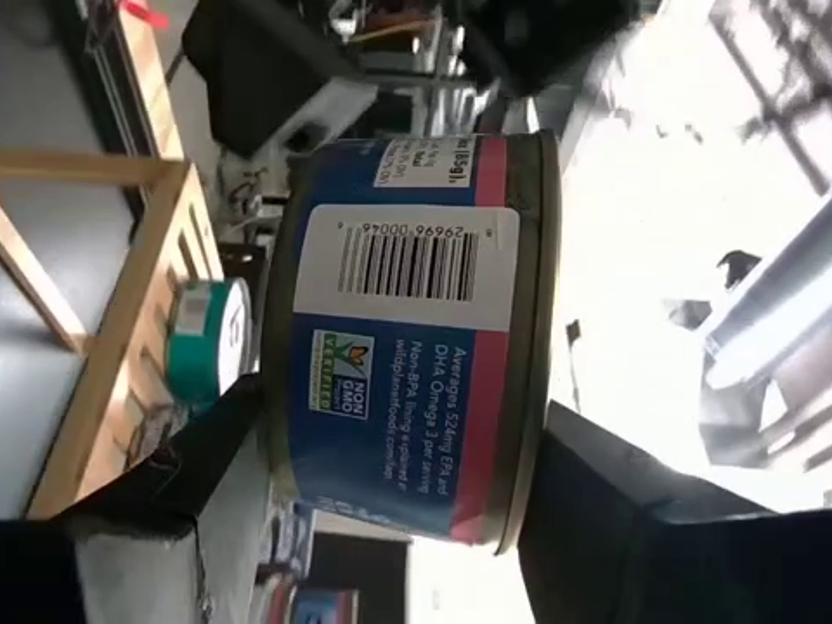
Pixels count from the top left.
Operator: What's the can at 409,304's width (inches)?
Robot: ~1.8 inches
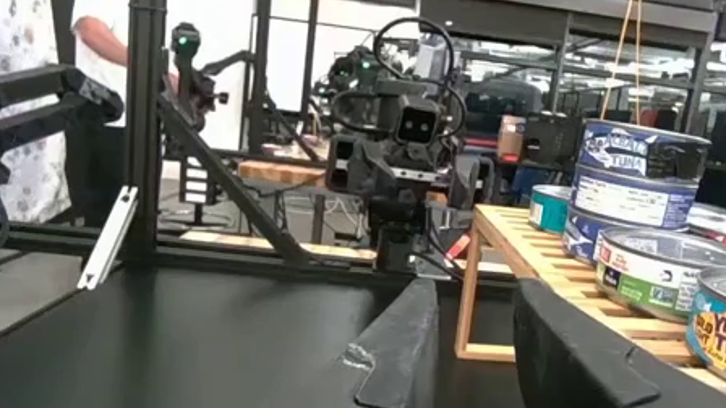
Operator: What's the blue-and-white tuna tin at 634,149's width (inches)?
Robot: ~1.2 inches
